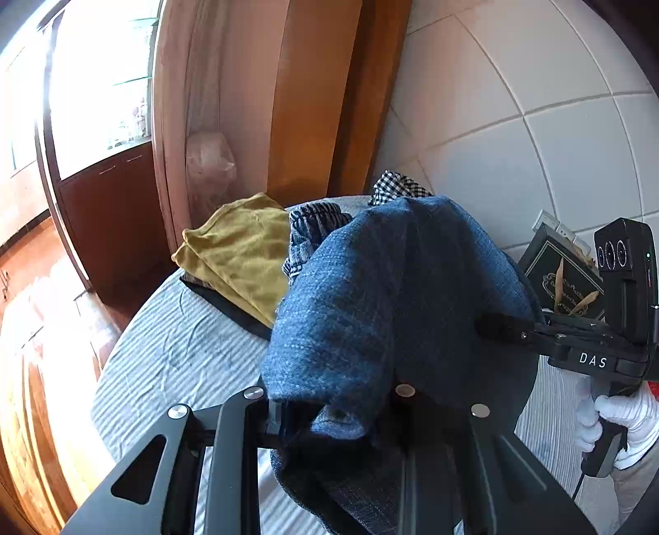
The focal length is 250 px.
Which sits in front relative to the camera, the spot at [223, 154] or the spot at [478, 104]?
the spot at [478, 104]

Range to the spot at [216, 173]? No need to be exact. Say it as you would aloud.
one hundred seven centimetres

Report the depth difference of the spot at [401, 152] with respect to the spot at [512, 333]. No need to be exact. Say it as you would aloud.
sixty-six centimetres

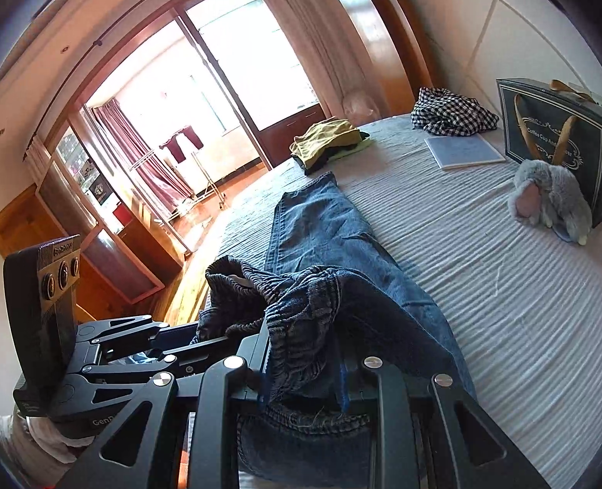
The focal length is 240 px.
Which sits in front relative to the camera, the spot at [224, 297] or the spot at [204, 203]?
the spot at [224, 297]

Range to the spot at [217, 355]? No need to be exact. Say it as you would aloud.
twelve centimetres

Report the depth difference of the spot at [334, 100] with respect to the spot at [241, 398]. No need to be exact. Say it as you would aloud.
one hundred forty-five centimetres

